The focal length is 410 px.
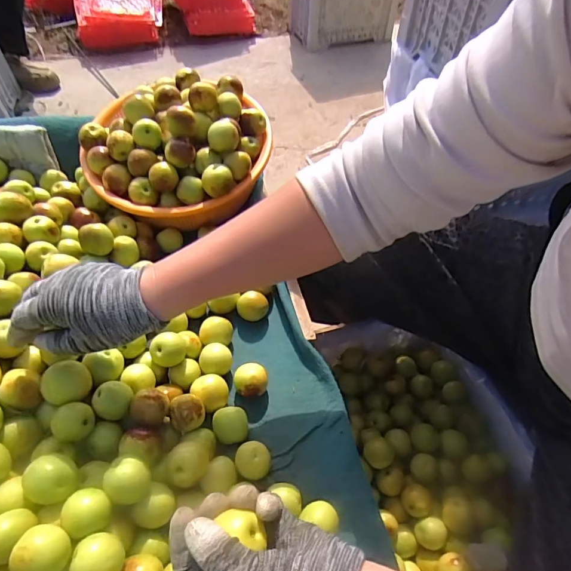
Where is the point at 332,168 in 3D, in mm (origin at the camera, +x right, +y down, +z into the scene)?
(38, -94, 335)

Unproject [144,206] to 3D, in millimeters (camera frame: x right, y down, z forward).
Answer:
(-181, -101, 525)

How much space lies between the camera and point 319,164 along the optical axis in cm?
34.9

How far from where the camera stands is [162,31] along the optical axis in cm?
207.0

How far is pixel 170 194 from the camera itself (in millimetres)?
538

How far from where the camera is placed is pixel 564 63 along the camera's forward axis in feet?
0.710

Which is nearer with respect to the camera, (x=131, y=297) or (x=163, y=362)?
(x=131, y=297)

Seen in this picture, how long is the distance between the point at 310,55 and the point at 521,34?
1904mm

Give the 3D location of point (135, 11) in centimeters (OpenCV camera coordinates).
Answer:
(-70.2, -128.3, 194.2)

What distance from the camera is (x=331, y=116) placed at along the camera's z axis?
1.521m

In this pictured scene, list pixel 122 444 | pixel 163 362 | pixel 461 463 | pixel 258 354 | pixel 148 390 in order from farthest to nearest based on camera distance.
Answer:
pixel 461 463 → pixel 258 354 → pixel 163 362 → pixel 148 390 → pixel 122 444

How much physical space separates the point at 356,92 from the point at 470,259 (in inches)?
58.62

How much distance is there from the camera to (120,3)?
1.959m

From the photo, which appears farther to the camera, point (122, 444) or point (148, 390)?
point (148, 390)

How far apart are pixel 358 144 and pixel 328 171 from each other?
32mm

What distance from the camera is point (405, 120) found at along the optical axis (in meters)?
0.284

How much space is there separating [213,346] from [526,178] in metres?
0.333

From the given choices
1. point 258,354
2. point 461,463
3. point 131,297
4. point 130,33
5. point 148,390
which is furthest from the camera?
point 130,33

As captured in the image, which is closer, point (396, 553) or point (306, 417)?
point (306, 417)

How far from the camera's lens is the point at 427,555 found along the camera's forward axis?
518 mm

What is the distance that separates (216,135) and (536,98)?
0.371 metres

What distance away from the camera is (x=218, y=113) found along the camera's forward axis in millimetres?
564

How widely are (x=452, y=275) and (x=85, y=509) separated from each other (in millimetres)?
441
